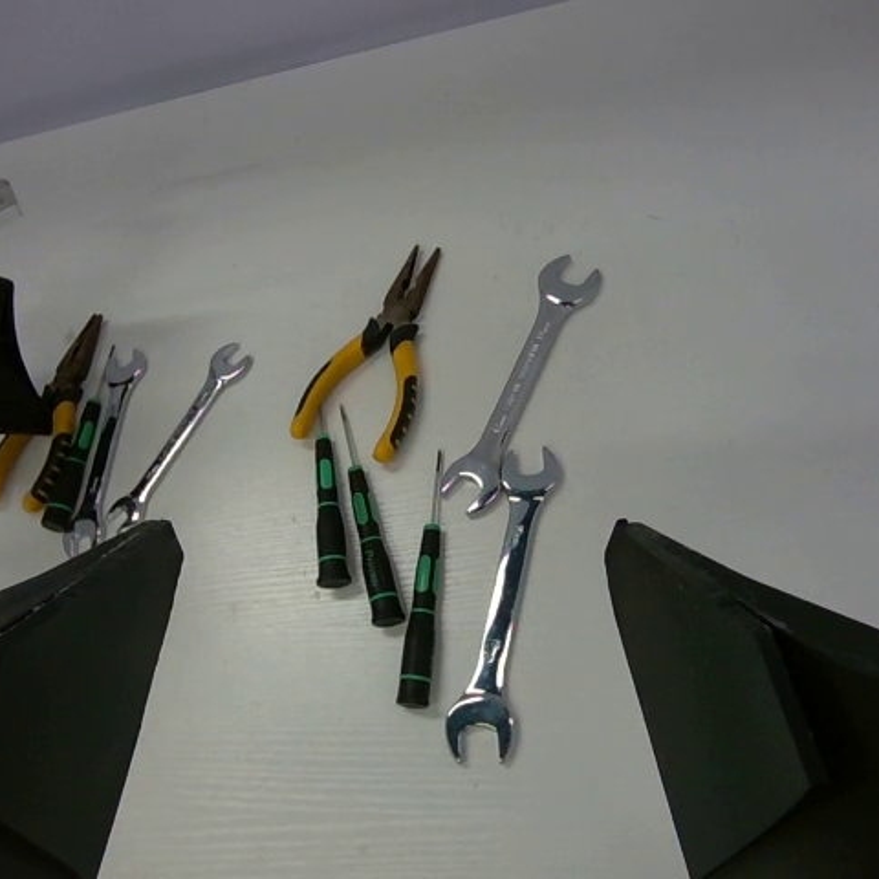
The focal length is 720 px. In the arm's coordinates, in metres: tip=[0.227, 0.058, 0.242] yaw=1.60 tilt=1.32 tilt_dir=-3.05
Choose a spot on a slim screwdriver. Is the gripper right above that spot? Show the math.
Slim screwdriver: at (330, 526)
Spot straight below the gripper: (520, 687)
Error right in the picture ≈ -0.098 m
Error up in the picture ≈ 0.089 m
Picture right, in the arm's axes = (cos(yaw), sin(yaw)) = (cos(1.60), sin(1.60)) = (-0.029, 1.000)
Picture up, in the arm's axes = (-sin(yaw), cos(yaw)) = (-1.000, -0.029)
Move = error right × picture right + error up × picture up = -0.098 × (-0.029, 1.000) + 0.089 × (-1.000, -0.029) = (-0.086, -0.101) m
Target = tip + move = (0.227, 0.058) + (-0.086, -0.101) = (0.141, -0.043) m
Length of the move = √((-0.086)² + (-0.101)²) = 0.133 m
Lined up (within 0.02 m)? 0.133 ≥ 0.02, so no
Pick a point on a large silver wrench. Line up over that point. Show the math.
Large silver wrench: at (563, 297)
Spot straight below the gripper: (520, 687)
Error right in the picture ≈ 0.046 m
Error up in the picture ≈ 0.230 m
Picture right, in the arm's axes = (cos(yaw), sin(yaw)) = (cos(1.60), sin(1.60)) = (-0.029, 1.000)
Picture up, in the arm's axes = (-sin(yaw), cos(yaw)) = (-1.000, -0.029)
Move = error right × picture right + error up × picture up = 0.046 × (-0.029, 1.000) + 0.230 × (-1.000, -0.029) = (-0.231, 0.039) m
Target = tip + move = (0.227, 0.058) + (-0.231, 0.039) = (-0.004, 0.097) m
Length of the move = √((-0.231)² + 0.039²) = 0.234 m
Lined up already (within 0.02 m)? 0.234 ≥ 0.02, so no
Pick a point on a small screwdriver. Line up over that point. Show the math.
Small screwdriver: at (387, 612)
Spot straight below the gripper: (520, 687)
Error right in the picture ≈ -0.065 m
Error up in the picture ≈ 0.038 m
Picture right, in the arm's axes = (cos(yaw), sin(yaw)) = (cos(1.60), sin(1.60)) = (-0.029, 1.000)
Picture up, in the arm's axes = (-sin(yaw), cos(yaw)) = (-1.000, -0.029)
Move = error right × picture right + error up × picture up = -0.065 × (-0.029, 1.000) + 0.038 × (-1.000, -0.029) = (-0.036, -0.066) m
Target = tip + move = (0.227, 0.058) + (-0.036, -0.066) = (0.191, -0.008) m
Length of the move = √((-0.036)² + (-0.066)²) = 0.075 m
Lined up already (within 0.02 m)? 0.075 ≥ 0.02, so no
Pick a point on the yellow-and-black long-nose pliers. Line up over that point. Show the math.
Yellow-and-black long-nose pliers: at (396, 325)
Spot straight below the gripper: (520, 687)
Error right in the picture ≈ -0.060 m
Error up in the picture ≈ 0.223 m
Picture right, in the arm's axes = (cos(yaw), sin(yaw)) = (cos(1.60), sin(1.60)) = (-0.029, 1.000)
Picture up, in the arm's axes = (-sin(yaw), cos(yaw)) = (-1.000, -0.029)
Move = error right × picture right + error up × picture up = -0.060 × (-0.029, 1.000) + 0.223 × (-1.000, -0.029) = (-0.221, -0.066) m
Target = tip + move = (0.227, 0.058) + (-0.221, -0.066) = (0.006, -0.008) m
Length of the move = √((-0.221)² + (-0.066)²) = 0.231 m
Lined up already (within 0.02 m)? 0.231 ≥ 0.02, so no
